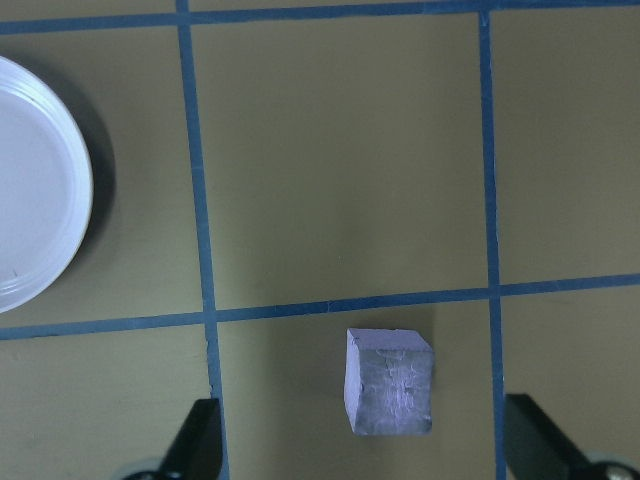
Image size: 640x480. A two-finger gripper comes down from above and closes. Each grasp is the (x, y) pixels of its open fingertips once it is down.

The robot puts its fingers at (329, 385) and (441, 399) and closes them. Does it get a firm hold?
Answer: Yes

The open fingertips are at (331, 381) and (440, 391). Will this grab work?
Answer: Yes

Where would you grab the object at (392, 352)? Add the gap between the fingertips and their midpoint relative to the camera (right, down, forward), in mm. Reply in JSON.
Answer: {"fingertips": [[336, 376], [433, 377]], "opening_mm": 76, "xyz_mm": [46, 108, 359]}

